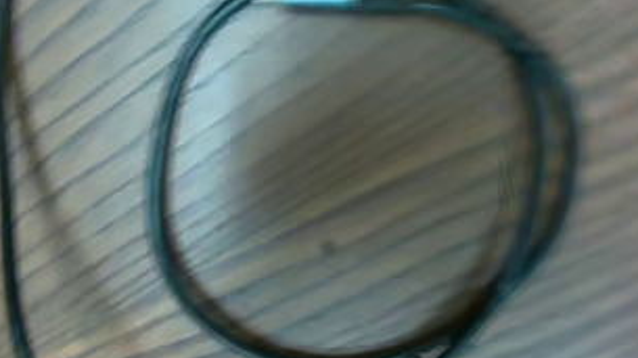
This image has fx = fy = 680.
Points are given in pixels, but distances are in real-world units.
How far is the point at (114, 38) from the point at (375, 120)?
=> It comes to 8.4 centimetres.
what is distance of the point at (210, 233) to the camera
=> It's about 21.7 centimetres away.
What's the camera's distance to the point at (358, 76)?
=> Its depth is about 20.7 centimetres.
